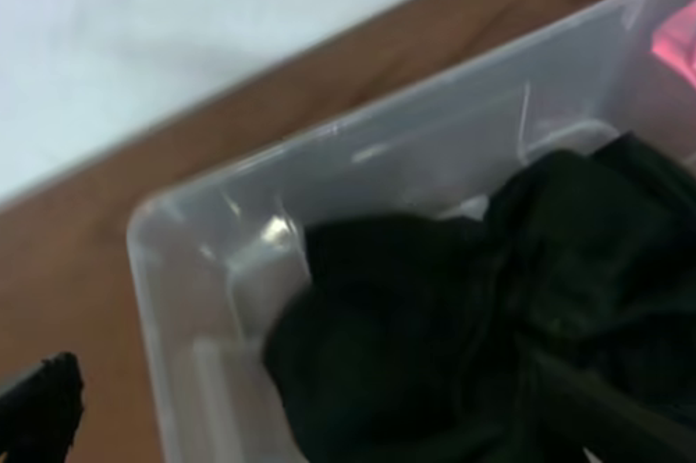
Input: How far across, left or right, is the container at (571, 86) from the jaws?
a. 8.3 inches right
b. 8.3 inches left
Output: a
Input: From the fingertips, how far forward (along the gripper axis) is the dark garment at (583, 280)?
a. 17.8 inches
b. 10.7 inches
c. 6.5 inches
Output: c
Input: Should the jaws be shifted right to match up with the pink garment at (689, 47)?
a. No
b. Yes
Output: b
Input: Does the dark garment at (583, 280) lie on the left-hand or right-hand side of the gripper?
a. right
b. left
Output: a
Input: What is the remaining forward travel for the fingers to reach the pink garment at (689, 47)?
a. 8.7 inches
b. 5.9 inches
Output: a
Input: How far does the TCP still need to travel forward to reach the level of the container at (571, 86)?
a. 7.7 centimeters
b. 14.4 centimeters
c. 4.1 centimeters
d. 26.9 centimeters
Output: d
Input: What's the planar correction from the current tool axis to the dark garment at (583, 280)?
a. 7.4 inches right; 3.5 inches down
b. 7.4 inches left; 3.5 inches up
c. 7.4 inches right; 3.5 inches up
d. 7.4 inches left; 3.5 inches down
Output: a
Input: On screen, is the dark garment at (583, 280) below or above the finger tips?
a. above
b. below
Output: a
